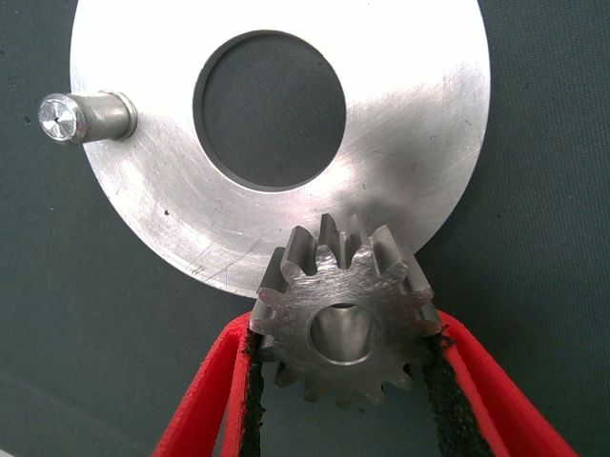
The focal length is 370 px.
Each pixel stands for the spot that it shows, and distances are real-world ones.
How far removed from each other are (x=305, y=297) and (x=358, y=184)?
5.7 centimetres

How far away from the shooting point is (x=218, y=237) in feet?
0.438

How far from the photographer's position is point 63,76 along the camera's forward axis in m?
0.126

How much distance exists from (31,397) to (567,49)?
0.266 m

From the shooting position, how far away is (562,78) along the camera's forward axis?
0.110 meters

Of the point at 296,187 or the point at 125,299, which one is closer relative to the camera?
the point at 296,187

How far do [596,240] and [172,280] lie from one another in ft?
0.517

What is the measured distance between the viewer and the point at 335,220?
0.127m

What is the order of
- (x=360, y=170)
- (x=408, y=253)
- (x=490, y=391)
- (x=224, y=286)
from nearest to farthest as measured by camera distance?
(x=490, y=391)
(x=408, y=253)
(x=360, y=170)
(x=224, y=286)

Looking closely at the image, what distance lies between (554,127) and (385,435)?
14.3 centimetres

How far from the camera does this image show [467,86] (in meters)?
0.107

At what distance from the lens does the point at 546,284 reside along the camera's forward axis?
5.27 inches

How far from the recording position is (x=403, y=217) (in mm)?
123

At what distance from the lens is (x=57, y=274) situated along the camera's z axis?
155 millimetres

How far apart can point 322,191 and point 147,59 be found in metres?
0.070

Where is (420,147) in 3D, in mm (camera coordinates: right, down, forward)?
(36, -28, 115)

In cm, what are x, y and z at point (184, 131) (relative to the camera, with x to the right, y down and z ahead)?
(-4.1, -3.5, 12.3)

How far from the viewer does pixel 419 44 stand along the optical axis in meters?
0.105

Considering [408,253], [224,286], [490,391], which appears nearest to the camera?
[490,391]

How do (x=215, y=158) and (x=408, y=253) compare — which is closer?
(x=408, y=253)

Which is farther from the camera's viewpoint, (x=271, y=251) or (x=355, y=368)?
(x=271, y=251)

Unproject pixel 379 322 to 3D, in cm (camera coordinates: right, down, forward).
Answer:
(1.5, 1.8, 7.7)

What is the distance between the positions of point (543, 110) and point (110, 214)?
0.514 ft
